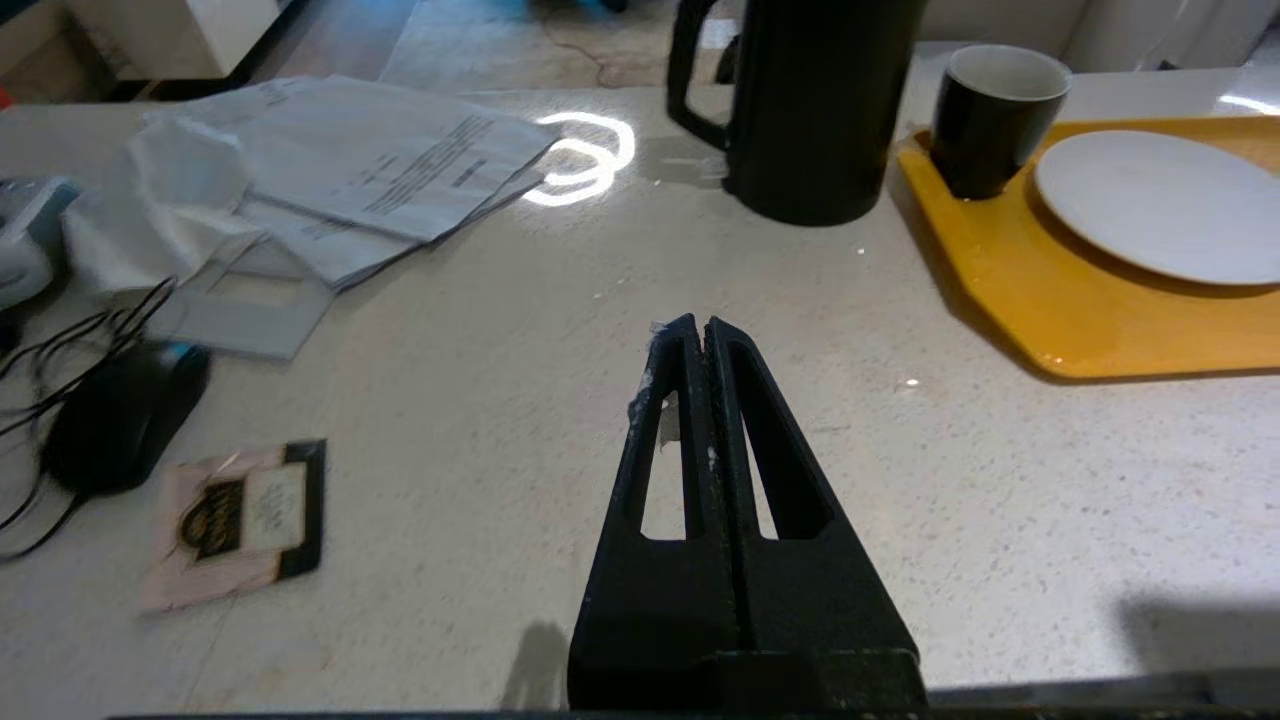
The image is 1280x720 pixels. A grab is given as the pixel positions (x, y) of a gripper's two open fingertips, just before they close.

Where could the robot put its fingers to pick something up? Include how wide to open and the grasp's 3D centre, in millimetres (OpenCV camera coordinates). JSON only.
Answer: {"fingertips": [[35, 453], [173, 446]], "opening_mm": 83, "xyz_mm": [-328, 52, 390]}

